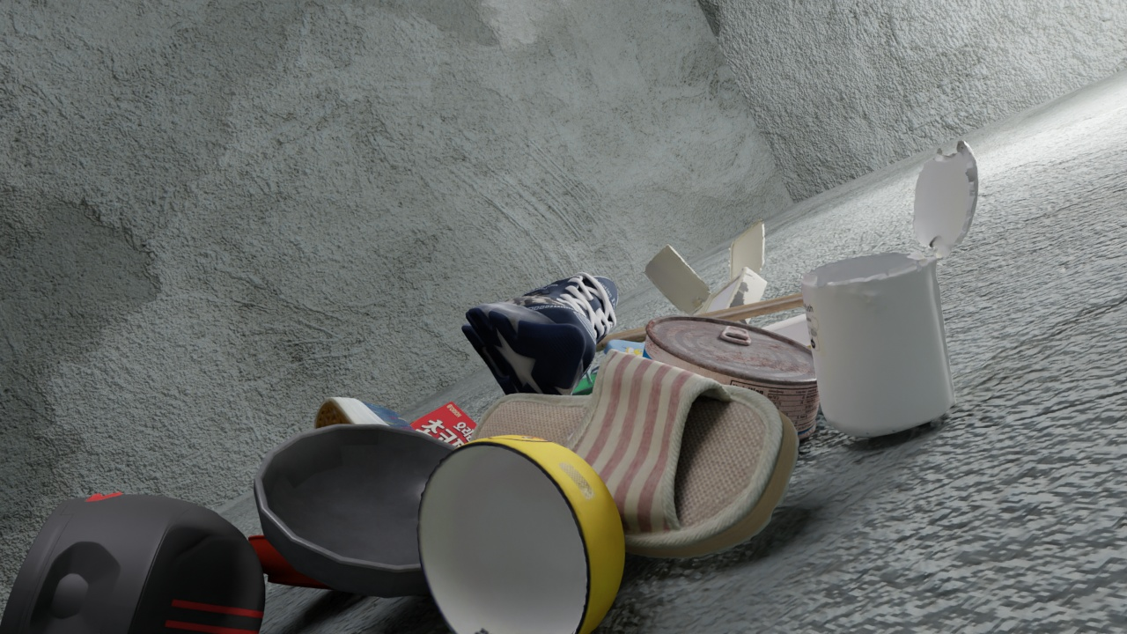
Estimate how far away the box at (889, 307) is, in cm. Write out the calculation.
Opposite edges: (940, 148), (906, 430)
Real span parallel to the image plane ≈ 17.1 cm
Apparent span = √((940 - 906)² + (430 - 148)²) = 284 px
Focal length ≈ 810 px
Distance from the camera = focal length × real span / apparent span = 810 × 17.1 / 284 = 48.8 cm
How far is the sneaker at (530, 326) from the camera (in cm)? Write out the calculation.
Opposite edges: (463, 325), (614, 325)
Real span parallel to the image plane ≈ 13.0 cm
Apparent span = 614 - 463 = 151 px
Distance from the camera = focal length × real span / apparent span = 810 × 13.0 / 151 = 69.7 cm
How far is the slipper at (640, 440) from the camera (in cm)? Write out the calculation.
Opposite edges: (476, 438), (798, 438)
Real span parallel to the image plane ≈ 20.0 cm
Apparent span = 798 - 476 = 322 px
Distance from the camera = focal length × real span / apparent span = 810 × 20.0 / 322 = 50.3 cm
